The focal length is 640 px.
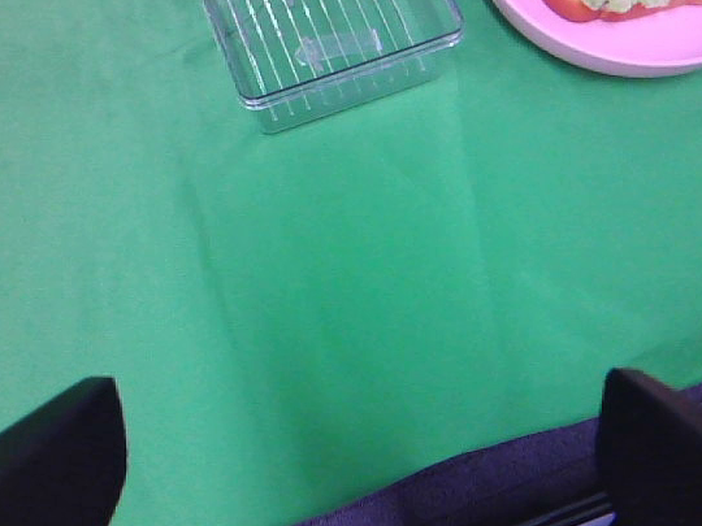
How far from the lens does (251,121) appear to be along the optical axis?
1.295ft

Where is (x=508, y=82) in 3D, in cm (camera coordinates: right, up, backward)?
(9.9, 11.4, -40.1)

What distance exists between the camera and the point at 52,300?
364mm

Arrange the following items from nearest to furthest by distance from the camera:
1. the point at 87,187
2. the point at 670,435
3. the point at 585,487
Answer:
the point at 670,435
the point at 585,487
the point at 87,187

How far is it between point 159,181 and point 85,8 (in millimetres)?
133

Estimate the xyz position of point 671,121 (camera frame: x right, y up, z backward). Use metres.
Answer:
(0.197, 0.087, -0.393)

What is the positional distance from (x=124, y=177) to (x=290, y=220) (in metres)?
0.103

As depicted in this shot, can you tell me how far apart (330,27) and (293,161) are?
0.312 feet

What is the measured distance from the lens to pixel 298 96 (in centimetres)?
34.9

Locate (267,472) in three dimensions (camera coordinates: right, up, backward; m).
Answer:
(-0.043, -0.108, -0.337)

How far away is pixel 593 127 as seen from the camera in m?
0.392

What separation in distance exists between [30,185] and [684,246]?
384mm

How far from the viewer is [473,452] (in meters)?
0.343

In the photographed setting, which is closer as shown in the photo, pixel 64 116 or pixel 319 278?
pixel 319 278

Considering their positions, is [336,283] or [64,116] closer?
[336,283]

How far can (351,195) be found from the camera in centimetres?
38.1

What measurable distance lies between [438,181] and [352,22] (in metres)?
0.121

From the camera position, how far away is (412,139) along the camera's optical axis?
0.391 meters

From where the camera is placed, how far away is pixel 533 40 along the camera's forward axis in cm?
39.7

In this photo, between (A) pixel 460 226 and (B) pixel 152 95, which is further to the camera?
(B) pixel 152 95

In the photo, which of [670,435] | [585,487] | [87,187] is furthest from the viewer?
[87,187]

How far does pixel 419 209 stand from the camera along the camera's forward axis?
378 mm

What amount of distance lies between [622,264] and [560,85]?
0.391 feet
